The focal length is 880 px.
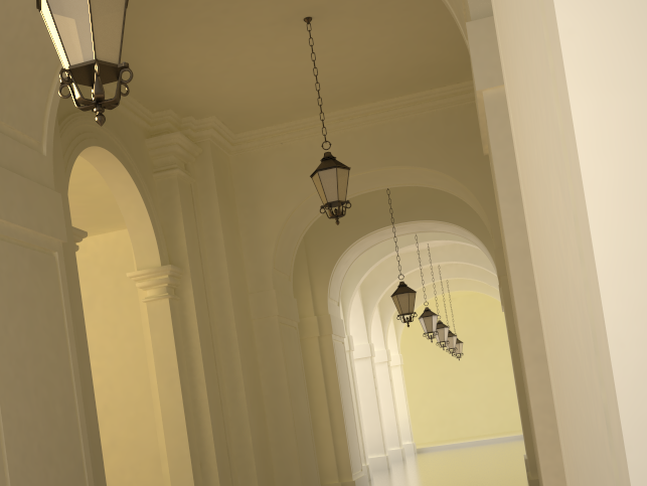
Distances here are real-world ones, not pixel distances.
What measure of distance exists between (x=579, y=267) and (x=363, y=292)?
88.5 ft

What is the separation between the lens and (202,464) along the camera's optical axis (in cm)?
1243

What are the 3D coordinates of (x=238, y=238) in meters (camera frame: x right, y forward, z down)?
(-1.39, 14.63, -0.05)

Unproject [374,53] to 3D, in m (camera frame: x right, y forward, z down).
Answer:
(0.69, 12.61, -2.52)

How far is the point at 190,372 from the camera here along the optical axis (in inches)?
500

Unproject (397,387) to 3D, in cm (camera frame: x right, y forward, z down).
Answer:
(298, 3481, 575)

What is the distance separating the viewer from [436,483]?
1947cm

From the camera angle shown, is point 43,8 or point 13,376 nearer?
point 43,8

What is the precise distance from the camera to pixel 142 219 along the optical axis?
1257cm

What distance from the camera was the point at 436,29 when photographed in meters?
12.2

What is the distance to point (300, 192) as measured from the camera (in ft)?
48.1

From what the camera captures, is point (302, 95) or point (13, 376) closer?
point (13, 376)

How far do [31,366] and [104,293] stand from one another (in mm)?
13665

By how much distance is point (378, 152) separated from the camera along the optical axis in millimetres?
14500

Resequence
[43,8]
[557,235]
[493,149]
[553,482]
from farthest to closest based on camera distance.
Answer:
[493,149] > [553,482] > [43,8] > [557,235]

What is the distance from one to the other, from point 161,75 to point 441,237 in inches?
513

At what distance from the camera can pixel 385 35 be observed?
1209 cm

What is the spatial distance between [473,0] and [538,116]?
14.9ft

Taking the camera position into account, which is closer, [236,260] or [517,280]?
[517,280]

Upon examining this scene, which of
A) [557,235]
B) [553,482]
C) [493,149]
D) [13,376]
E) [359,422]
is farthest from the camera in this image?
[359,422]

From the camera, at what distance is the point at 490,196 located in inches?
551

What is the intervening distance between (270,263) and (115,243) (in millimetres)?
6775

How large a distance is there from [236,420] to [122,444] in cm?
711
